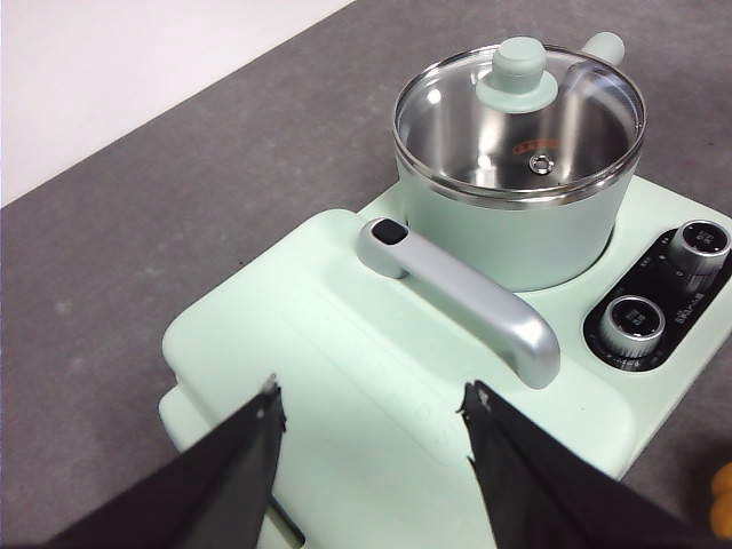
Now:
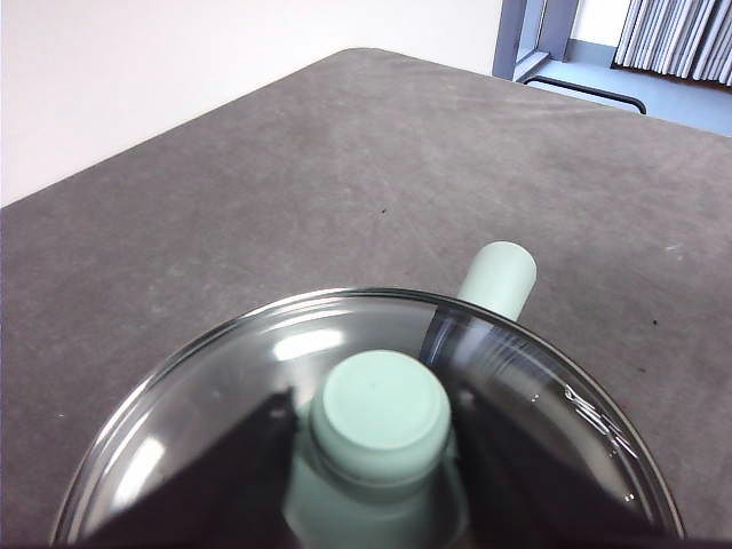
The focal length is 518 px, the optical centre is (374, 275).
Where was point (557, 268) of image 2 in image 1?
[667, 81]
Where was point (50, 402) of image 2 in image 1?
[323, 153]
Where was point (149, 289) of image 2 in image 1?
[368, 97]
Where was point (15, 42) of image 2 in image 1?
out of view
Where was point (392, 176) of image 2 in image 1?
[541, 18]
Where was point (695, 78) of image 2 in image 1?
out of view
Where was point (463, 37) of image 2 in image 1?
out of view
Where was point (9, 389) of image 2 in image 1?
[299, 147]
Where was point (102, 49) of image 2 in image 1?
out of view
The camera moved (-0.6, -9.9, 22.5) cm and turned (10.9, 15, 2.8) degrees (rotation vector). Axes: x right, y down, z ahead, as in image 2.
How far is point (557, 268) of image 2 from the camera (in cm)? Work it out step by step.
Same point in image 1: (667, 81)
Lens distortion: small
Without the rotation = (667, 81) rotated by (-10.9, -15, -2.8) degrees = (492, 192)
Shift in y = 192 - 268 = -76 px
Pixels from centre = 192 - 275 = -83 px
Depth = (focal length · move down - pixels from centre · move ahead) / shift = (518 · (-9.9) - (-83) · 22.5) / (-76) = (-5128.2 - (-1867.5)) / (-76) = -3260.7 / (-76) = 42.9 cm
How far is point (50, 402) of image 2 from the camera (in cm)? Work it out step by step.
Same point in image 1: (323, 153)
Lens distortion: small
Without the rotation = (323, 153) rotated by (-10.9, -15, -2.8) degrees = (178, 256)
Shift in y = 256 - 402 = -146 px
Pixels from centre = 256 - 275 = -19 px
Depth = (focal length · move down - pixels from centre · move ahead) / shift = (518 · (-9.9) - (-19) · 22.5) / (-146) = (-5128.2 - (-427.5)) / (-146) = -4700.7 / (-146) = 32.2 cm
